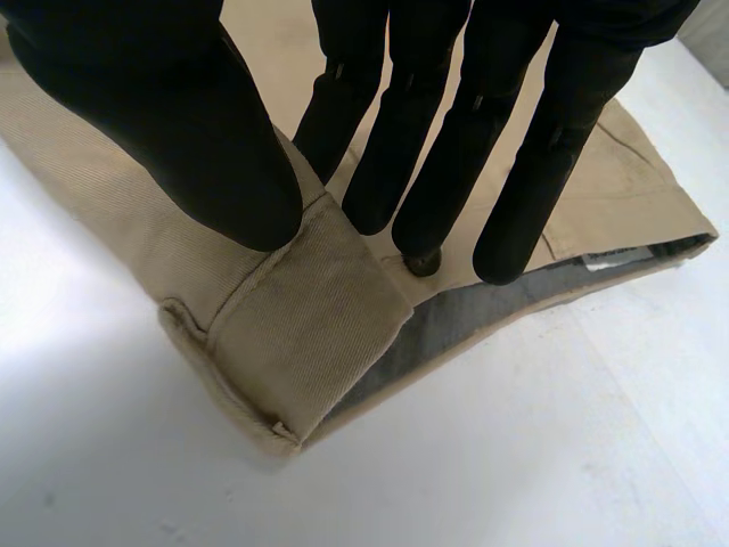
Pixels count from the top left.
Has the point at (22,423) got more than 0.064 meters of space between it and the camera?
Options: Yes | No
Yes
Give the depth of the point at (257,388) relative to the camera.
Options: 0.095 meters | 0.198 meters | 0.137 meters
0.137 meters
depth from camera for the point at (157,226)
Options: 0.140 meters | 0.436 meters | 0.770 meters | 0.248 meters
0.140 meters
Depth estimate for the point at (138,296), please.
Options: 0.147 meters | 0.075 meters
0.147 meters
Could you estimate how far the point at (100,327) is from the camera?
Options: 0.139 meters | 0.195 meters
0.139 meters
